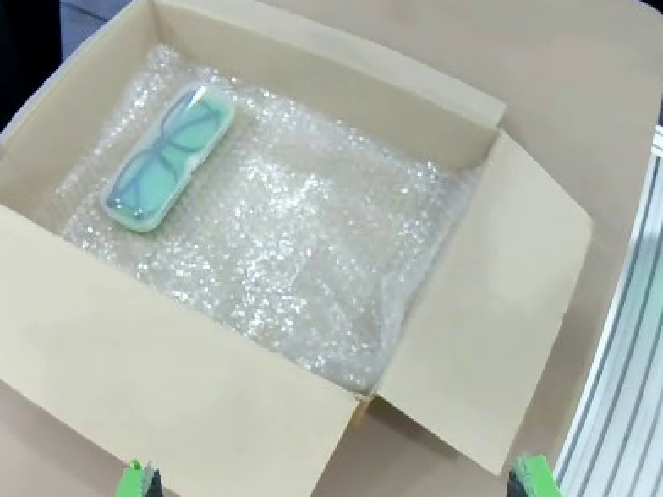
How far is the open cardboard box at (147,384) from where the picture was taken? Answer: 16 in
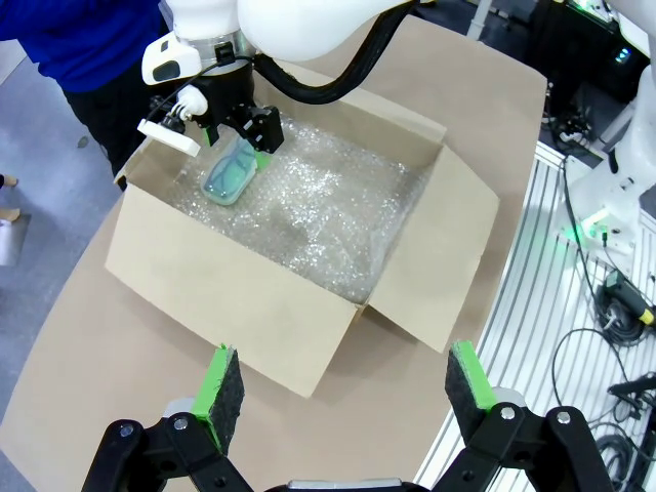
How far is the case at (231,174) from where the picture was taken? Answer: 21 in
